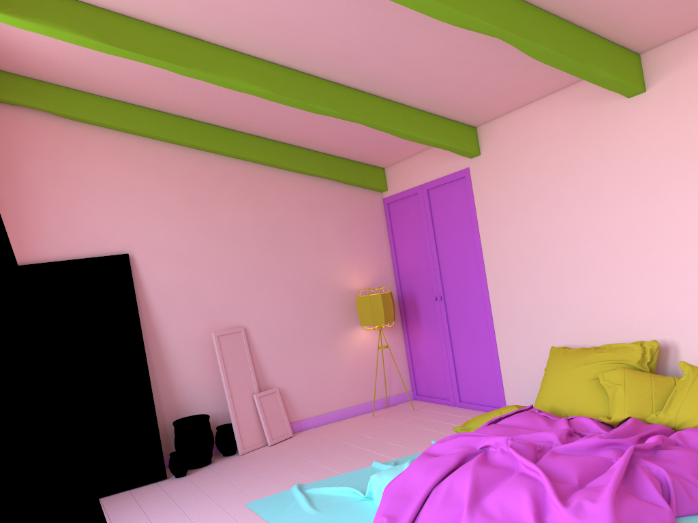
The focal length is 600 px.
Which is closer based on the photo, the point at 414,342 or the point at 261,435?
the point at 261,435

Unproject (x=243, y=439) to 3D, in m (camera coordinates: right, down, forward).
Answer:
(-1.09, 1.77, 6.24)

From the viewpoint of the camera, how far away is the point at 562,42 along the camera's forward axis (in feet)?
13.3

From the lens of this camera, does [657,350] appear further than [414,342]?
No

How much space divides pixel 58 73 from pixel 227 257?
94.6 inches

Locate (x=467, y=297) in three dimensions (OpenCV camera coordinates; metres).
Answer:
(1.28, 0.31, 6.51)

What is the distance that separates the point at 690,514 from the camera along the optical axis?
9.71ft

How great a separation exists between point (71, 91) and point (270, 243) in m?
2.52

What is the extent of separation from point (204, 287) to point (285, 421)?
5.59 feet

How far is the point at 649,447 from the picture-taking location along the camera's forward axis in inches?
128

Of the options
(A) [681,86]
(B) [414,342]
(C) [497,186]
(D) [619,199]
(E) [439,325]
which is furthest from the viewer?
(B) [414,342]

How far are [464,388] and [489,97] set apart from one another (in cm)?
317

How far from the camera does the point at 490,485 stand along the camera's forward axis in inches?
132

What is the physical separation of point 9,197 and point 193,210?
5.67 ft

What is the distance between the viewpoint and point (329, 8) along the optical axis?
165 inches

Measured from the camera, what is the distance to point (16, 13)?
4.14m

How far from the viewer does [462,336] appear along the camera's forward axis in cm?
666

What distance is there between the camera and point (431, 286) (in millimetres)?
7053

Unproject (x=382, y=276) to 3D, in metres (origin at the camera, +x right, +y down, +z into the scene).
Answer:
(0.41, 0.10, 7.57)

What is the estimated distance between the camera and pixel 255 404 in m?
6.44

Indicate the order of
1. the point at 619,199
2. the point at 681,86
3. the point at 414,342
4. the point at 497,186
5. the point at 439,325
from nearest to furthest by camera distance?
the point at 681,86 → the point at 619,199 → the point at 497,186 → the point at 439,325 → the point at 414,342

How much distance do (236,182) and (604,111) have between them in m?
3.84
